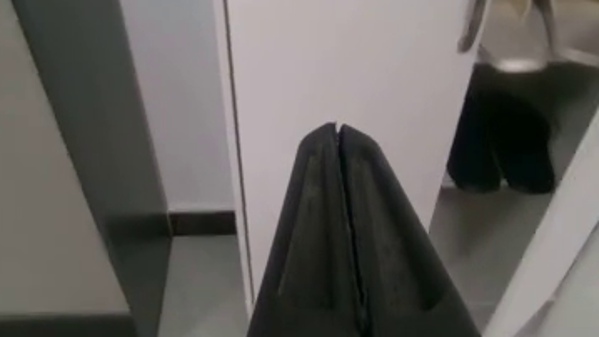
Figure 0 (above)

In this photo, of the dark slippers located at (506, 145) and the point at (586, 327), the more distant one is the point at (586, 327).
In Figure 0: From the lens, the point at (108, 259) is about 742 millimeters away.
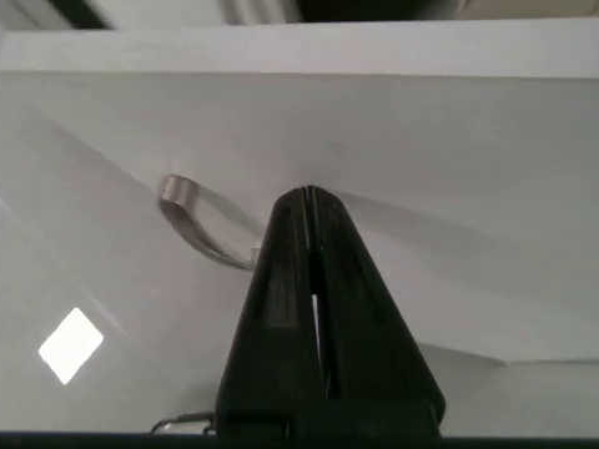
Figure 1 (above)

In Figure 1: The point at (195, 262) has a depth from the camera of 962 millimeters.
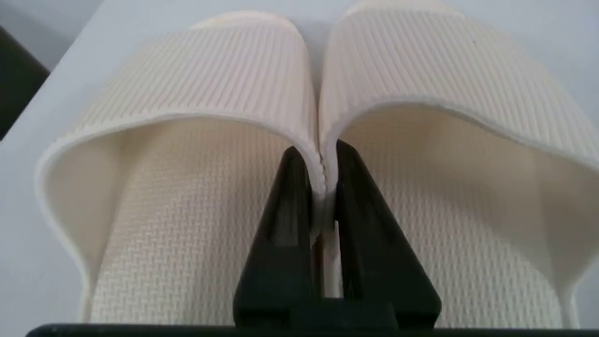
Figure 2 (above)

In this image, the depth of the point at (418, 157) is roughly 166 millimeters.
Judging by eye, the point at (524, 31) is 178 millimeters from the camera.
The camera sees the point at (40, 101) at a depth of 216 millimeters.
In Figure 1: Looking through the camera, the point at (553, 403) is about 691 millimeters away.
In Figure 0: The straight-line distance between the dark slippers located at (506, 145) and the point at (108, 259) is 587 millimeters.
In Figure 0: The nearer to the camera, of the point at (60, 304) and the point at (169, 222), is the point at (60, 304).
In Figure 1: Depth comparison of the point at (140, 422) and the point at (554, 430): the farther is the point at (140, 422).
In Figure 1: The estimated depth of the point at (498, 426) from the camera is 701 millimeters.
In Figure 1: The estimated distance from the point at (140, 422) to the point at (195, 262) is 379 millimeters.
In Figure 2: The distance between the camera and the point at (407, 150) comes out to 165 millimeters.
